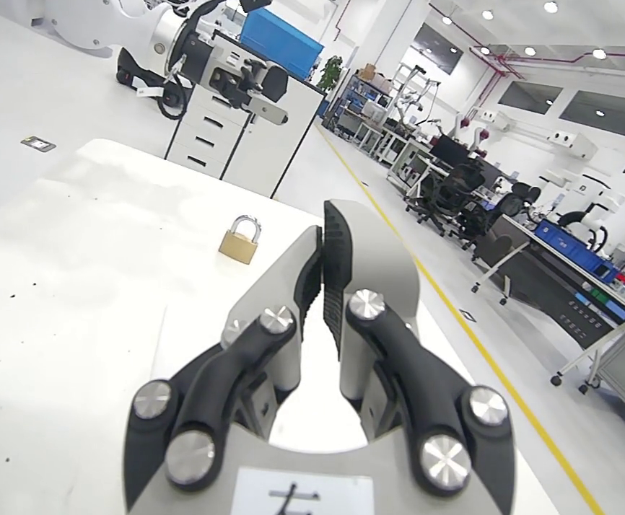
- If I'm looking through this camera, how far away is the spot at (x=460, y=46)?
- I'd estimate 5.61 meters.
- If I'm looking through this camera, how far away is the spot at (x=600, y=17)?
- I'd estimate 3.75 meters.
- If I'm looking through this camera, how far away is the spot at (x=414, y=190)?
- I'd estimate 4.84 meters.
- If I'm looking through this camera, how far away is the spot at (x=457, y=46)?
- I'd estimate 5.60 meters.
